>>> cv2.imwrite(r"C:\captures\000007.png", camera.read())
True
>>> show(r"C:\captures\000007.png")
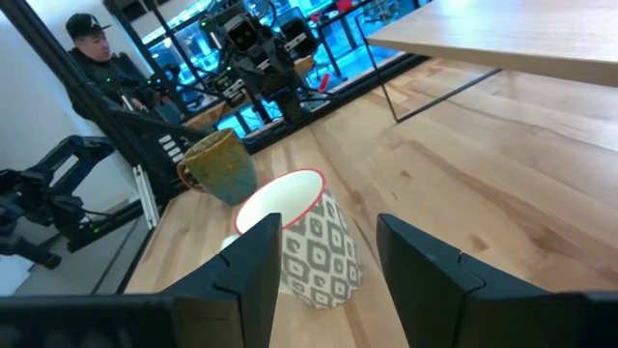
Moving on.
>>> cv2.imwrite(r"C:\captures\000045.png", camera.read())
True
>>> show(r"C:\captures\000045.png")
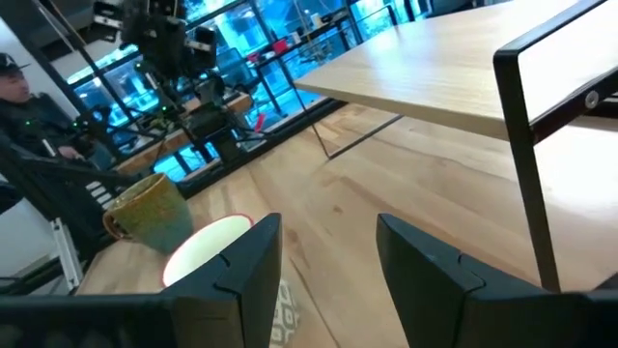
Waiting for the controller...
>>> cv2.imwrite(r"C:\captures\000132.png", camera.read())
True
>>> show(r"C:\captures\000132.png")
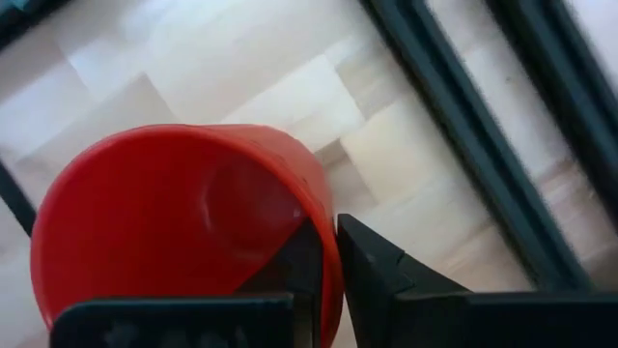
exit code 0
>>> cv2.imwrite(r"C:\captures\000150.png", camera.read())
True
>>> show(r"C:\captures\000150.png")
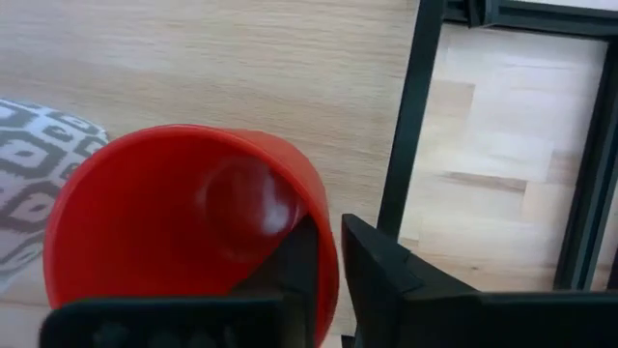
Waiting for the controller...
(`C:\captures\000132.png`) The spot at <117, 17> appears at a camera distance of 0.169 meters.
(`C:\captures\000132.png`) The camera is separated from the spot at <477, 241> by 0.178 meters.
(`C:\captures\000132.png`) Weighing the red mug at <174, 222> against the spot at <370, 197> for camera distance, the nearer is the red mug at <174, 222>.
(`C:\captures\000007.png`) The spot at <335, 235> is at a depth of 0.252 meters.
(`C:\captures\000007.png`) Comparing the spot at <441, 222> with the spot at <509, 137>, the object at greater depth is the spot at <509, 137>.
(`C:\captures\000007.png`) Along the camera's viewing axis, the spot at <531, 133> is 0.350 meters out.
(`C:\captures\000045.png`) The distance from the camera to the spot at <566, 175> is 0.296 meters.
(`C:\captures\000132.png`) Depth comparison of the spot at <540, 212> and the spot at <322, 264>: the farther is the spot at <540, 212>.
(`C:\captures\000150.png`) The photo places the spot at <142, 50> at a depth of 0.173 meters.
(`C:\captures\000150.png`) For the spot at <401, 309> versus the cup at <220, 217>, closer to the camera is the spot at <401, 309>.
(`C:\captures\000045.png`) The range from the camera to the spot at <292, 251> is 0.386 meters.
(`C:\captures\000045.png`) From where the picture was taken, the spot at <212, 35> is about 0.517 meters away.
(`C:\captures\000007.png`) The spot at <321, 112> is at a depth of 0.732 meters.
